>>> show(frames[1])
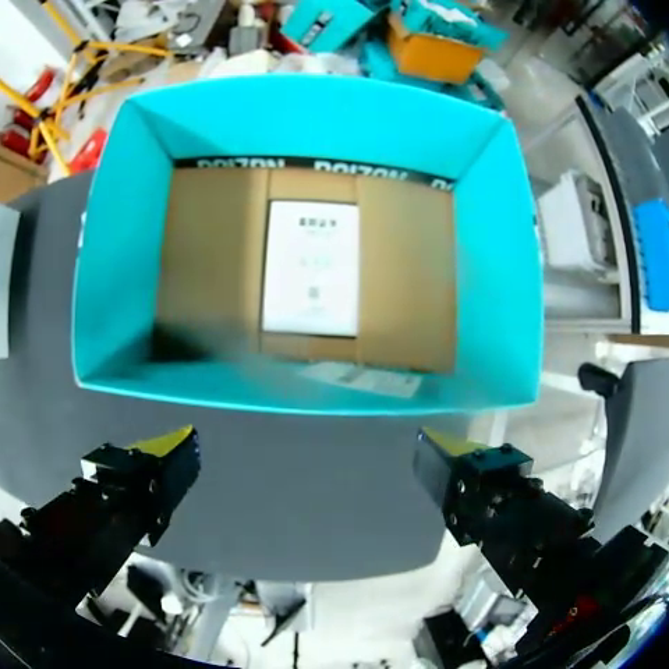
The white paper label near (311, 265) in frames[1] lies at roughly 0.348 m from the camera.
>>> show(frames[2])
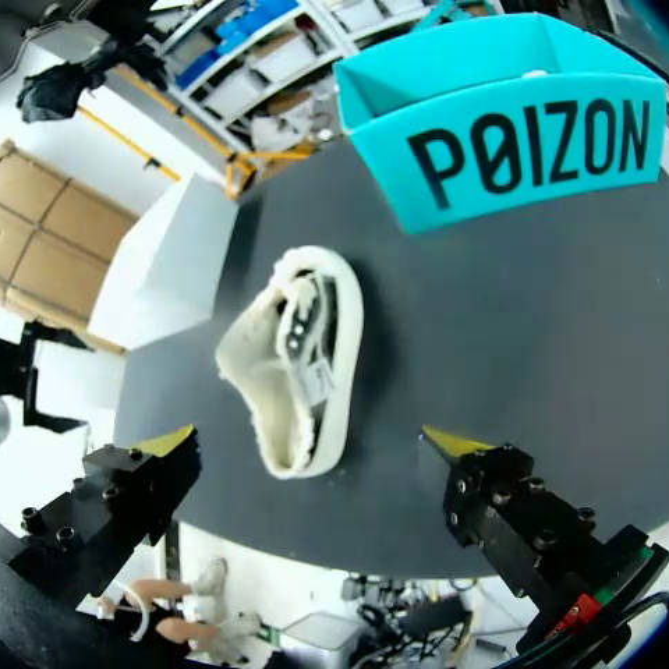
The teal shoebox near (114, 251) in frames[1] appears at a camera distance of 0.240 m.
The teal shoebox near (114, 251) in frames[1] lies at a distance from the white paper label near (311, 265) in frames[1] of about 0.223 m.
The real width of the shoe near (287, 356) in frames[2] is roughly 0.142 m.
